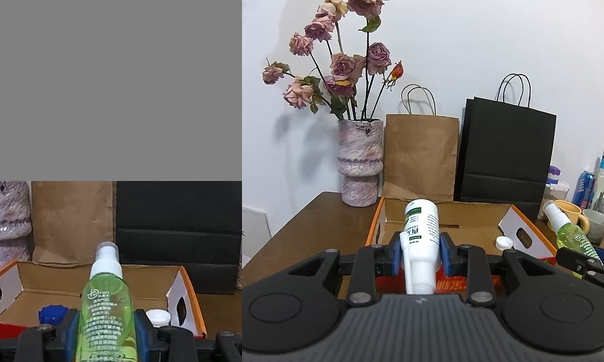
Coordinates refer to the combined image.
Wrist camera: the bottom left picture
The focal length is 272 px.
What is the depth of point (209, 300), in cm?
50.3
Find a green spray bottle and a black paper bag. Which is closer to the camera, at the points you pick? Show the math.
Green spray bottle: at (104, 316), depth ≈ 11.6 cm
Black paper bag: at (181, 207), depth ≈ 50.2 cm
Depths: 11.6 < 50.2
Closer: green spray bottle
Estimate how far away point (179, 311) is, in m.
0.401
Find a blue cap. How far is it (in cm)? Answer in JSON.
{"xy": [52, 314], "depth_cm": 42.8}
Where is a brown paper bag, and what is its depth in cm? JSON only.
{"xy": [71, 210], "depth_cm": 59.8}
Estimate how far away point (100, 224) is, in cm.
58.9
